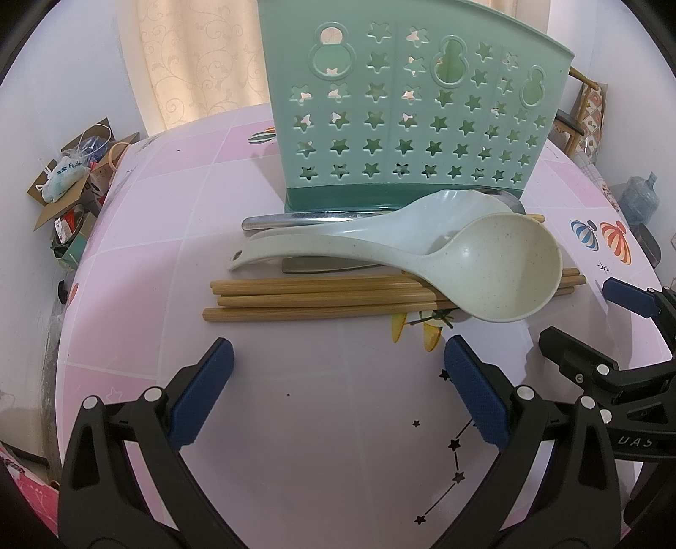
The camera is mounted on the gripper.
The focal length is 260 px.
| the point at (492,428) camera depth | 6.2 cm. |
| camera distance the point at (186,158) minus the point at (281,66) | 14.4 cm. |
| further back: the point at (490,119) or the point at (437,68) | The point at (490,119). |
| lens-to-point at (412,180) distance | 15.4 cm. |
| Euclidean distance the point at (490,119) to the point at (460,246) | 8.4 cm. |
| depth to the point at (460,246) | 11.7 cm. |
